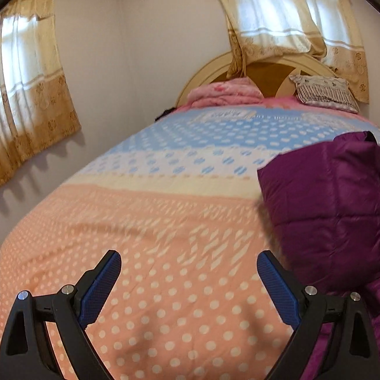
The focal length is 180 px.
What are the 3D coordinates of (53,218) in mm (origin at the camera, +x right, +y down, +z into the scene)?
(-332, 66, 342)

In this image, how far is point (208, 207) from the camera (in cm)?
29.3

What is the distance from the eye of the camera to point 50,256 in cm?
24.1

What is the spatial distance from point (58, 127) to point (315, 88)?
204.6cm

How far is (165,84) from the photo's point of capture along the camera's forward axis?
1722 millimetres

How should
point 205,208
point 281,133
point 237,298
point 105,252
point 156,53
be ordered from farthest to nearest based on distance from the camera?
point 156,53
point 281,133
point 205,208
point 105,252
point 237,298

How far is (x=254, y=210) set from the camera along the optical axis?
0.267m

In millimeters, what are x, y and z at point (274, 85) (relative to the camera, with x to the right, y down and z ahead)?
(770, -955, 1301)

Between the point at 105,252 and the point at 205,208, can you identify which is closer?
the point at 105,252

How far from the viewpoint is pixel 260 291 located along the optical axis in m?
0.161

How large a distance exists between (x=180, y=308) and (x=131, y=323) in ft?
0.196

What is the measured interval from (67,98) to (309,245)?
1.645 m

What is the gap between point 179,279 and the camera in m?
0.193

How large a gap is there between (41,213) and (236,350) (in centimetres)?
55.5

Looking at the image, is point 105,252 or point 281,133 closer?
point 105,252

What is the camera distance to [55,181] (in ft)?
3.786

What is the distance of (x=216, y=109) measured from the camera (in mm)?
1045
